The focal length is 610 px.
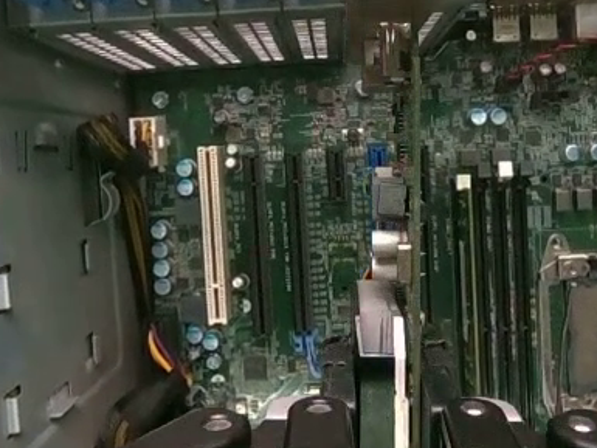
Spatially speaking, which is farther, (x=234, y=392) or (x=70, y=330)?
(x=234, y=392)

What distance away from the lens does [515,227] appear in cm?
29.5

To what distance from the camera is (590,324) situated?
29.8 centimetres

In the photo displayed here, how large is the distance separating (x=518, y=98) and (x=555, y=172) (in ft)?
0.136

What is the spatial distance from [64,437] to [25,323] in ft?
0.166

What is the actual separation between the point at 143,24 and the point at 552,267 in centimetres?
22.0

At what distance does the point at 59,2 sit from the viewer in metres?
0.191

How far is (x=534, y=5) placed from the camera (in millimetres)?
270

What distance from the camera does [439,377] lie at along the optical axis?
0.130m

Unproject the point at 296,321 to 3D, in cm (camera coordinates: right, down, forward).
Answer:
(0.0, 4.7, 30.3)

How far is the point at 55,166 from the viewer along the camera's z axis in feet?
0.757

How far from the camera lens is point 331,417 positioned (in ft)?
0.350

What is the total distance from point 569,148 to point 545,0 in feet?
0.234

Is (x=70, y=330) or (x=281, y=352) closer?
(x=70, y=330)

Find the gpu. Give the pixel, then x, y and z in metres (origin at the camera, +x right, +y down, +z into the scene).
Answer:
(382, 341), at (0.019, 0.027, 0.142)

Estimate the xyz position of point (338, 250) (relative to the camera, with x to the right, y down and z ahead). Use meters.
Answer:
(0.020, 0.013, 0.304)

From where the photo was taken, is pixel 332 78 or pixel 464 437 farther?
pixel 332 78

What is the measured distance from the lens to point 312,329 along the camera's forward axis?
1.006 feet
